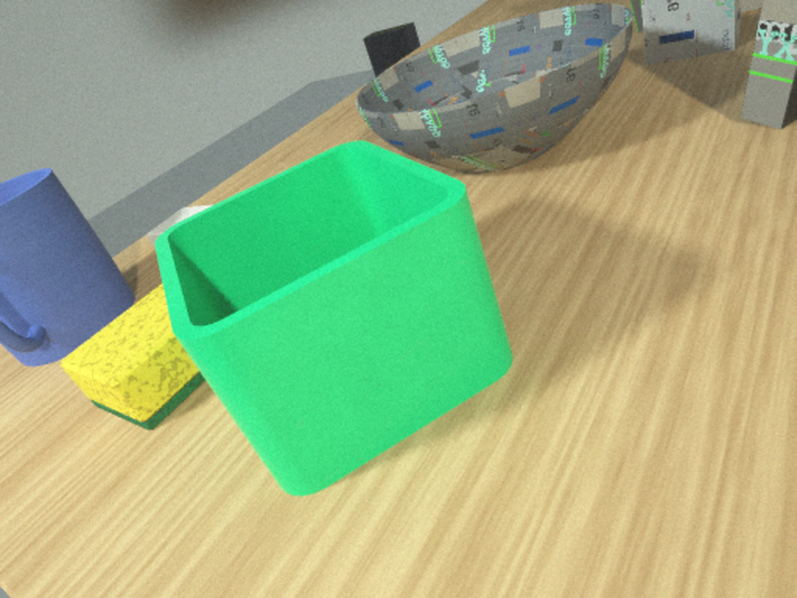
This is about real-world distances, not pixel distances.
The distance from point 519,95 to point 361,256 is 19 cm.
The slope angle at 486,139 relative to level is 55°.
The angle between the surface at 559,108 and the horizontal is 59°.
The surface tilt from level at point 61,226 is 90°.
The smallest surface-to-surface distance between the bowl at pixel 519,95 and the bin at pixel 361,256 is 6 cm.
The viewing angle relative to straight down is 58°.
